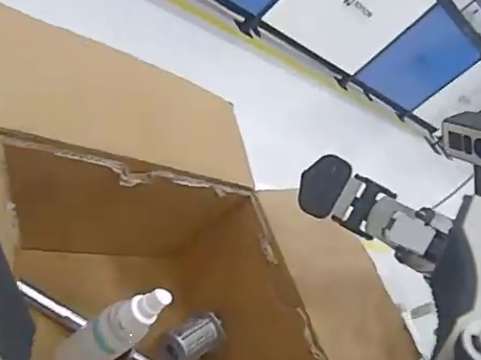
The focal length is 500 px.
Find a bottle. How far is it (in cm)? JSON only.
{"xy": [111, 333], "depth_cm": 41.1}
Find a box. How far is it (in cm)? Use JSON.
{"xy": [123, 93], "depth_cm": 47.7}
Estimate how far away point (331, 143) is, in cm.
329.4
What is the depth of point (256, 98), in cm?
287.5
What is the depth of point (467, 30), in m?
3.986
